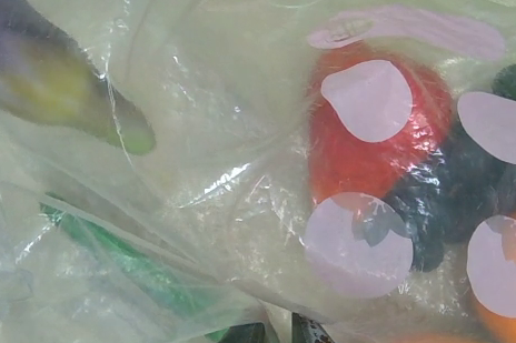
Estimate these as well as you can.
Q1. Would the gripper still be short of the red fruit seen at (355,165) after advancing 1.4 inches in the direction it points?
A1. yes

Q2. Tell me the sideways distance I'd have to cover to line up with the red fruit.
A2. Around 1.1 inches right.

